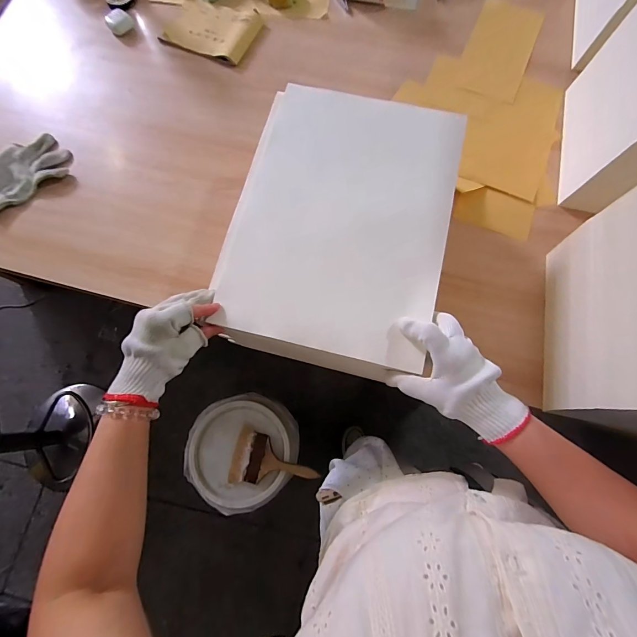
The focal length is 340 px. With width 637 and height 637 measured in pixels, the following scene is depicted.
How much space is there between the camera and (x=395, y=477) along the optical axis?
0.47 m

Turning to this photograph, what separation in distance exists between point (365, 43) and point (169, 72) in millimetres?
416

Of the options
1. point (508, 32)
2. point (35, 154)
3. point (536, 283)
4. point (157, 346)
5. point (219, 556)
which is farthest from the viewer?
point (219, 556)

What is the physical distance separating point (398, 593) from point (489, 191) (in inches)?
24.86

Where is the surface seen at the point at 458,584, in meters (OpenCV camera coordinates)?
(0.085, 0.161, 0.204)

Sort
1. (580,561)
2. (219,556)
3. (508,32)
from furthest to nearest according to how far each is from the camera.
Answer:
(219,556), (508,32), (580,561)

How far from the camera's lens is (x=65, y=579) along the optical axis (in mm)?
277

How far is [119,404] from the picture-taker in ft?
1.15

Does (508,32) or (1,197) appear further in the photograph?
(508,32)

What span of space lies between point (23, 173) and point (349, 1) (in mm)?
761

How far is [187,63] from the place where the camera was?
27.85 inches

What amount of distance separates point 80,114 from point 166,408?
3.327 ft

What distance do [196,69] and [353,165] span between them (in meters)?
0.50

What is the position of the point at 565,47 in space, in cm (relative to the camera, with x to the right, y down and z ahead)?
(53.1, -58.3, 72.3)

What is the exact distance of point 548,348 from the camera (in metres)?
0.52

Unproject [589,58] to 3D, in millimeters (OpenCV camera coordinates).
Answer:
(521, -499, 647)

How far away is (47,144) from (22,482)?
1300 mm

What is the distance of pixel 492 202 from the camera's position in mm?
613

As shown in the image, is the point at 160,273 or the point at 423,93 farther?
the point at 423,93

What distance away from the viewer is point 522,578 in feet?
0.68

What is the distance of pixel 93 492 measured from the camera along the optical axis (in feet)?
1.04

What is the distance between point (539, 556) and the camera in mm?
221

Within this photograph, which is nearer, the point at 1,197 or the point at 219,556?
the point at 1,197
